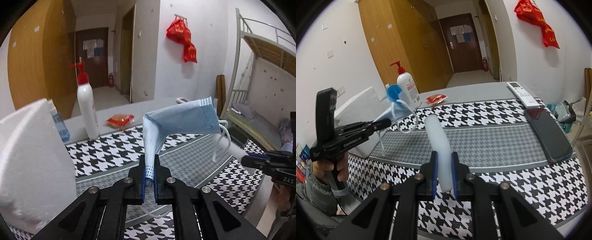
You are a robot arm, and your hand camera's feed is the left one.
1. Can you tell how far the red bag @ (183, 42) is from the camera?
The red bag @ (183, 42) sits about 102.2 centimetres away.
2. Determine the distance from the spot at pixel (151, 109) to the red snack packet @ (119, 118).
roughly 15.7 centimetres
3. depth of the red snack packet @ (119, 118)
Depth: 33.0 centimetres.
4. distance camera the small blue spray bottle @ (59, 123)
Somewhere near 24.1 centimetres.
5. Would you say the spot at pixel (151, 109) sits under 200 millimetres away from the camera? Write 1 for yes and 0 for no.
0
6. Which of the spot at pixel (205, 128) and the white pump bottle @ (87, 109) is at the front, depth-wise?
Looks like the spot at pixel (205, 128).
